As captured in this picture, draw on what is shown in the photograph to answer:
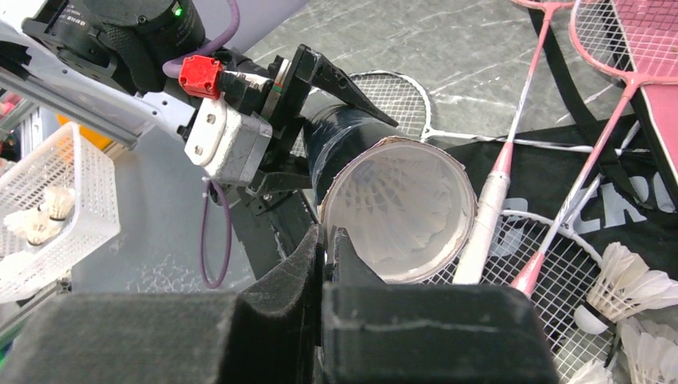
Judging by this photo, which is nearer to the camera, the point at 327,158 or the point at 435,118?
the point at 327,158

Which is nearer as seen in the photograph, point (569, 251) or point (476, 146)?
point (569, 251)

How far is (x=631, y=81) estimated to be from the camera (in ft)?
1.216

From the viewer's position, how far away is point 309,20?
0.677 metres

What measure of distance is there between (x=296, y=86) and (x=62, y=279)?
74.8cm

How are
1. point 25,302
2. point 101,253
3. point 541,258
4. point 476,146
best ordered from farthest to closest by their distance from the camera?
point 25,302 > point 101,253 > point 476,146 > point 541,258

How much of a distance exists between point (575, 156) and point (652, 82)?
0.335 ft

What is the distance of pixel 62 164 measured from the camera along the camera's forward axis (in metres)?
0.730

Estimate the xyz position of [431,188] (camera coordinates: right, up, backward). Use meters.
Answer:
(0.042, 0.001, -0.171)

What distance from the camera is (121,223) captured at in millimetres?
682

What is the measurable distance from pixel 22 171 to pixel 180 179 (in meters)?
0.363

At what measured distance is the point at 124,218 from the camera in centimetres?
68.4

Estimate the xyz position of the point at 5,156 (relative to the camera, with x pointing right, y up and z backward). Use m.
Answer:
(-1.016, 0.102, -1.029)

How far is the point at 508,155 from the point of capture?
40.1 cm

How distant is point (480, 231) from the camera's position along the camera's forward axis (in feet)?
1.238

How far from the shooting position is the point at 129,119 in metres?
0.726

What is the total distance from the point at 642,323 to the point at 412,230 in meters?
0.315

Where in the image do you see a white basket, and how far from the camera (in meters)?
[48, 208], 0.738 meters
